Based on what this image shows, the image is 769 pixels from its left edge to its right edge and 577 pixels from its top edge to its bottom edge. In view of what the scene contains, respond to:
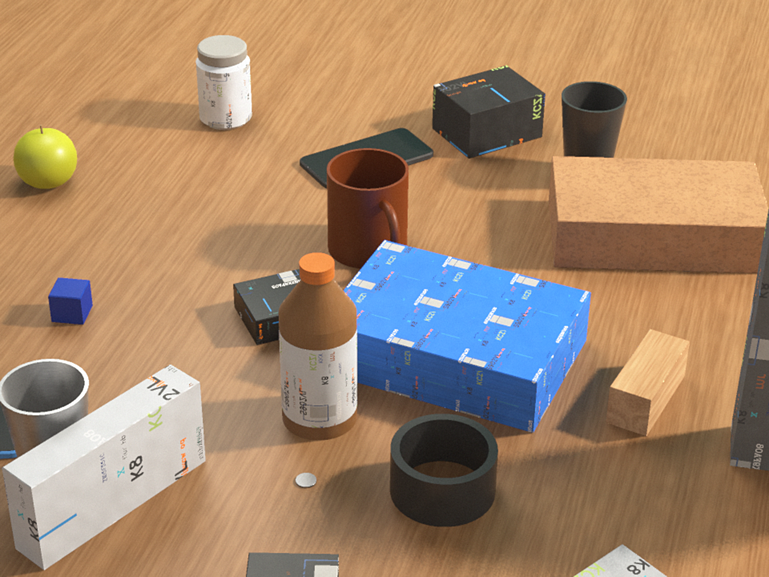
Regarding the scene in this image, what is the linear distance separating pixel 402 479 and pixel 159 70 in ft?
2.818

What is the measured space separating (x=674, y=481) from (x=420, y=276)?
1.049 feet

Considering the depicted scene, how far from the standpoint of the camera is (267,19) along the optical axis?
2152 millimetres

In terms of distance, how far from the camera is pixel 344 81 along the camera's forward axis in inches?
79.20

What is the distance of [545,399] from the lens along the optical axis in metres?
1.473

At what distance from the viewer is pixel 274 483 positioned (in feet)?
4.606

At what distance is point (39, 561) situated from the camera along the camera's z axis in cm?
131.3

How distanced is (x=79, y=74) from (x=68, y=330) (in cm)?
53.9

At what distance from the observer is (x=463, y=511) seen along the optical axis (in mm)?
1355

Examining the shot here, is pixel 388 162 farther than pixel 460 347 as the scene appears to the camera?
Yes

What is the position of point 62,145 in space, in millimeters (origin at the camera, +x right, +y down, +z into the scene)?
(-352, -156, 1768)

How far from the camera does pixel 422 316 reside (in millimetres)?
1507

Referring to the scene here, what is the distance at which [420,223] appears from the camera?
68.73 inches

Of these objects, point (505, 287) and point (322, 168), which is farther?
point (322, 168)

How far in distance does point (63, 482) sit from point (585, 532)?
433 mm

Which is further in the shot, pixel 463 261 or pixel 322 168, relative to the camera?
pixel 322 168

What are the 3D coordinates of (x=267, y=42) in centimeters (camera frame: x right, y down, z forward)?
(-15.1, -32.0, 209.8)
